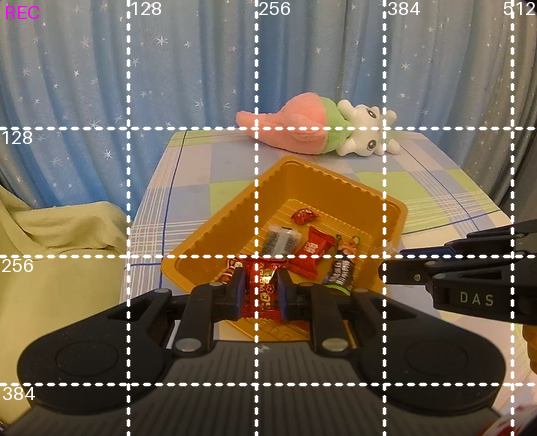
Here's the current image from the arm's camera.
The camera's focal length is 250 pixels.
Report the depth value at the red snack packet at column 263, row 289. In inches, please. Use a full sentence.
The depth at the red snack packet at column 263, row 289 is 5.7 inches.
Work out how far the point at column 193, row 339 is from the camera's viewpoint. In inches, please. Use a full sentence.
The image puts the point at column 193, row 339 at a depth of 2.4 inches.
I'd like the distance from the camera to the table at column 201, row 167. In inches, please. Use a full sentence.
The camera is separated from the table at column 201, row 167 by 19.8 inches.
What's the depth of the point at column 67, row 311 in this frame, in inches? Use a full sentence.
From the viewpoint of this photo, the point at column 67, row 311 is 22.2 inches away.
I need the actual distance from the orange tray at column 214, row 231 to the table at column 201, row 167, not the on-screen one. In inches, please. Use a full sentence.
Going straight from the orange tray at column 214, row 231 to the table at column 201, row 167 covers 9.6 inches.
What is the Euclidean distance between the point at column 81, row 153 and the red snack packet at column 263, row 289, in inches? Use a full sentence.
The real-world distance between the point at column 81, row 153 and the red snack packet at column 263, row 289 is approximately 34.1 inches.
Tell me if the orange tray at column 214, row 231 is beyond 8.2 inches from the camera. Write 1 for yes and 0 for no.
1
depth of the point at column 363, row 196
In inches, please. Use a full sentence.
The camera is separated from the point at column 363, row 196 by 13.8 inches.
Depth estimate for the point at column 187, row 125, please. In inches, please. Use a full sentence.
In this image, the depth of the point at column 187, row 125 is roughly 26.7 inches.
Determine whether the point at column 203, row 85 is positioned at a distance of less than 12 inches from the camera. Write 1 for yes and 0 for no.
0
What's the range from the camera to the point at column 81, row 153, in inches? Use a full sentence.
From the look of it, the point at column 81, row 153 is 27.0 inches from the camera.
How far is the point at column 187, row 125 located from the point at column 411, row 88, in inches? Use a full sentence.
Between the point at column 187, row 125 and the point at column 411, row 88, the distance is 28.3 inches.
